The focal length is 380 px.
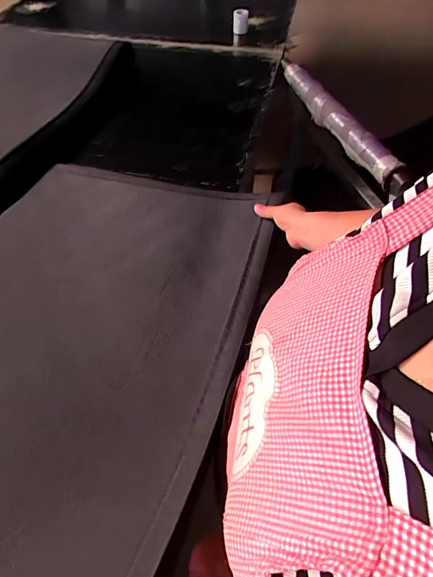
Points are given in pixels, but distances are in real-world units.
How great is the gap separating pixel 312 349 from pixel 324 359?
0.058 ft

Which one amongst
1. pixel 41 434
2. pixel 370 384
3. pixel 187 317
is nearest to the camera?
pixel 370 384

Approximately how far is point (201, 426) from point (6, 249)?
479mm

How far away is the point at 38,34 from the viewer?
119.4cm

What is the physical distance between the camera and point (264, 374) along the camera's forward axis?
0.333 metres

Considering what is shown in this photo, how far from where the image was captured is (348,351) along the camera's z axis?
25.8 centimetres

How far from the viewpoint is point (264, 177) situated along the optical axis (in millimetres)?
2164

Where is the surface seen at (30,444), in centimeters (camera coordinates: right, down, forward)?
(-23.2, 19.5, 47.5)

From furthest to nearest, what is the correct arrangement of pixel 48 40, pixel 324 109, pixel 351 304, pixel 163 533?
pixel 48 40 > pixel 324 109 > pixel 163 533 > pixel 351 304

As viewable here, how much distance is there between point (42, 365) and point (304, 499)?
1.419 feet

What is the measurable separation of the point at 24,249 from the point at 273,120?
3.426 feet

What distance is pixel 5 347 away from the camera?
0.555 metres

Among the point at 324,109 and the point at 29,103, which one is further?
the point at 29,103

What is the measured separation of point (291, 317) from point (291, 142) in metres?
1.333

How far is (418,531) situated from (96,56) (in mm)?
1636

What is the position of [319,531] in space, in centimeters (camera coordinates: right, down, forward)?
(6.0, 14.1, 22.1)

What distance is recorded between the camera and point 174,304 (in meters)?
0.626

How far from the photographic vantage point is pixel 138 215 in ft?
2.574

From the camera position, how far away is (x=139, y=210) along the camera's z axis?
0.797 meters

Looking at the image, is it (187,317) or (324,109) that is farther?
(324,109)

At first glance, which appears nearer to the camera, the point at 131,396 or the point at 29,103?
the point at 131,396

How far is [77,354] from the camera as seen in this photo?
0.564m

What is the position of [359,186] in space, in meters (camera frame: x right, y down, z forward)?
(0.439, -0.314, 1.165)
